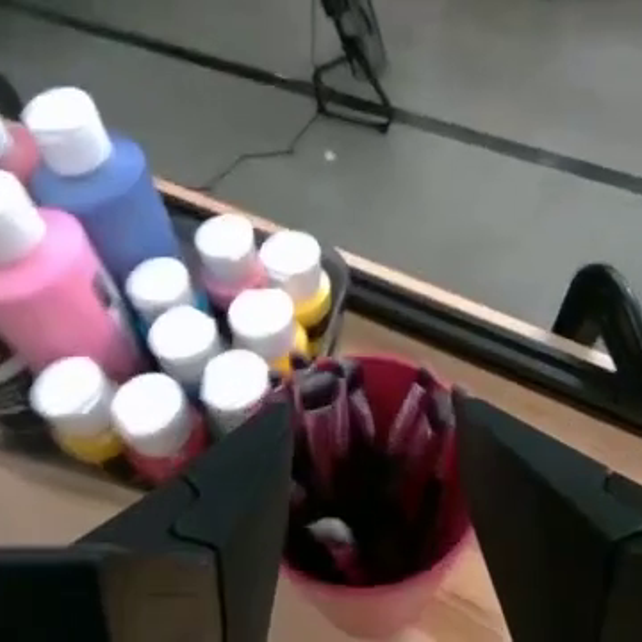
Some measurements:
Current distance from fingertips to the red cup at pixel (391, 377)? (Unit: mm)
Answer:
~89 mm
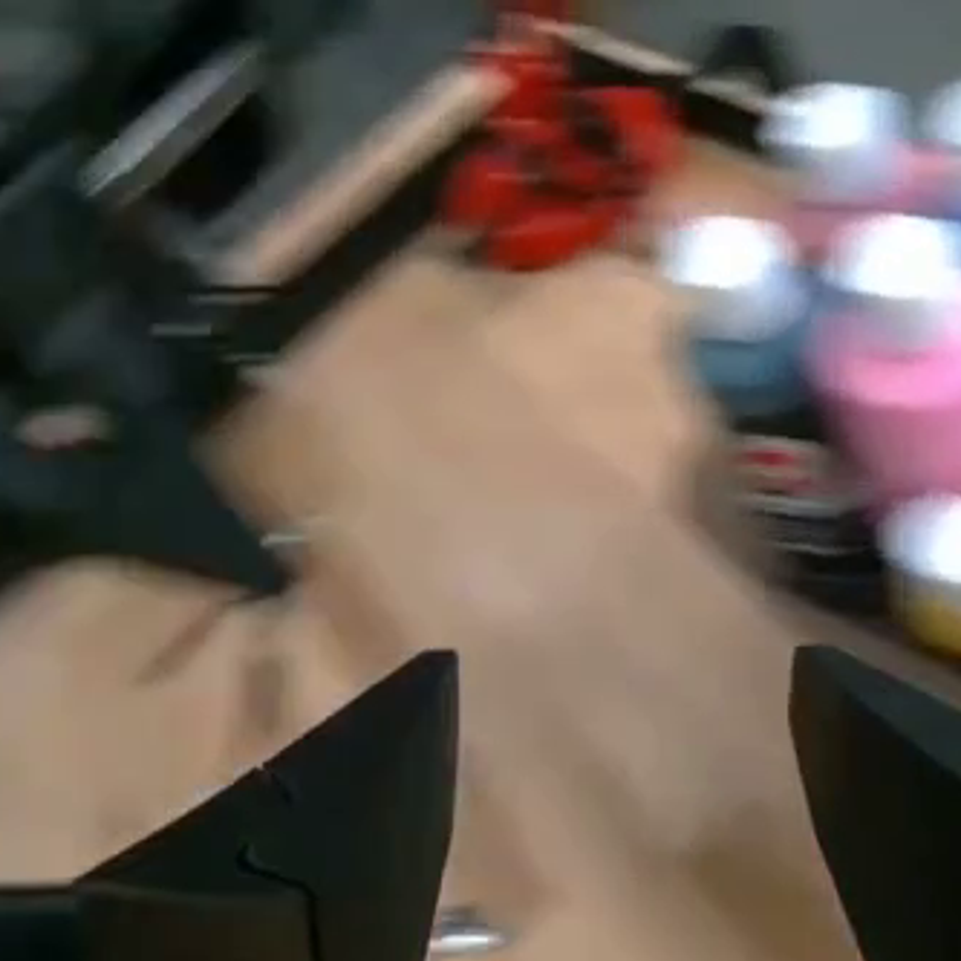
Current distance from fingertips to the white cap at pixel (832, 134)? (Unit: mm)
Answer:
~213 mm
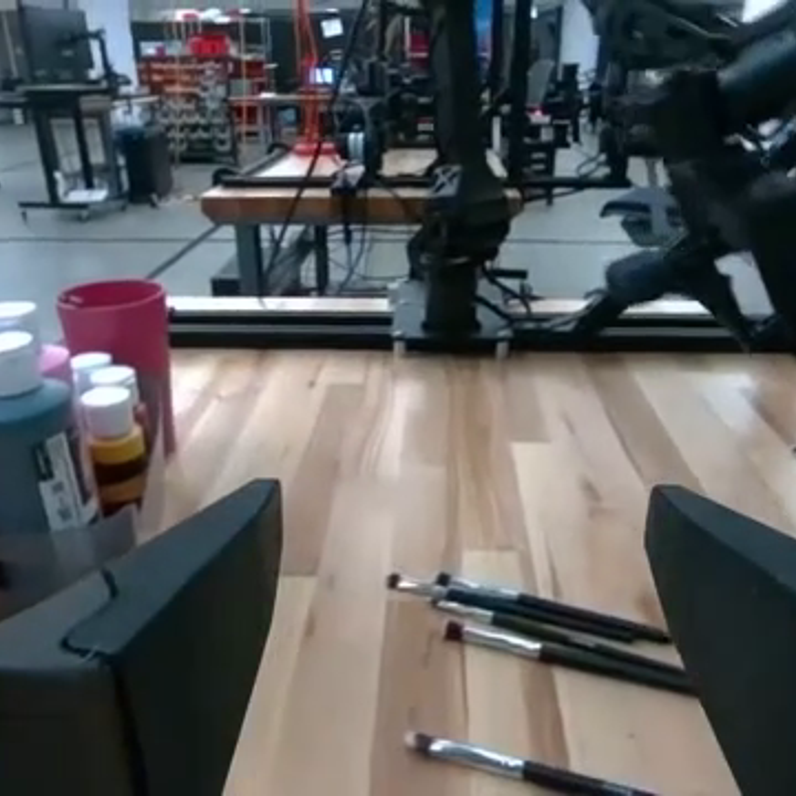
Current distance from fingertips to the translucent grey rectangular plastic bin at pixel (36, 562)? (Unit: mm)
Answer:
~304 mm
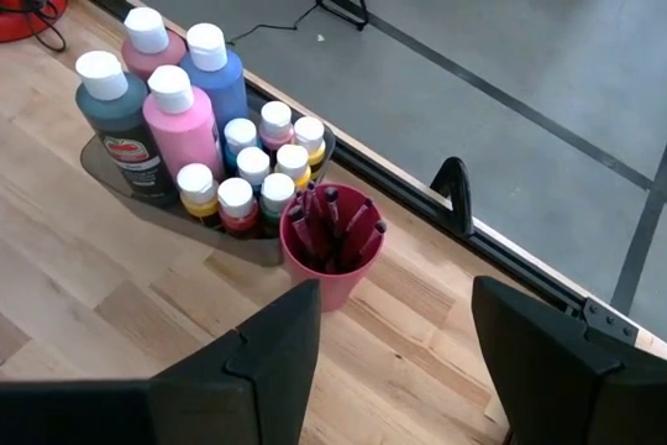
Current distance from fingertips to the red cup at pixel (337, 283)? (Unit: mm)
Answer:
~194 mm
